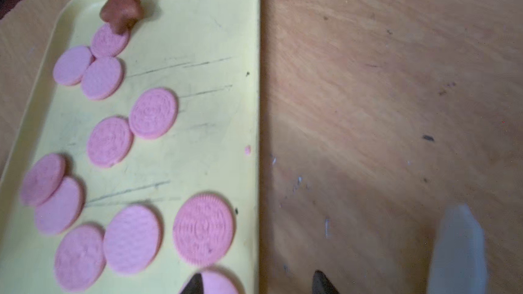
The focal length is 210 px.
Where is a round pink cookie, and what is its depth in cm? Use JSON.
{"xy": [42, 181], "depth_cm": 17.3}
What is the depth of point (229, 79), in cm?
16.6
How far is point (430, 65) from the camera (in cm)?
13.7
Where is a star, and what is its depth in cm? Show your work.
Pixel: (121, 11)
Edge pixels: (101, 9), (142, 9)
Apparent size = 142 − 101 = 41 px
Real size ≈ 4.1 cm
Depth = focal length × real size ÷ apparent size = 210 × 4.1 ÷ 41 = 21.0 cm
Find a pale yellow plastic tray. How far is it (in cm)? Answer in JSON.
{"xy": [192, 48], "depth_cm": 18.3}
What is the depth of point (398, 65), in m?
0.141
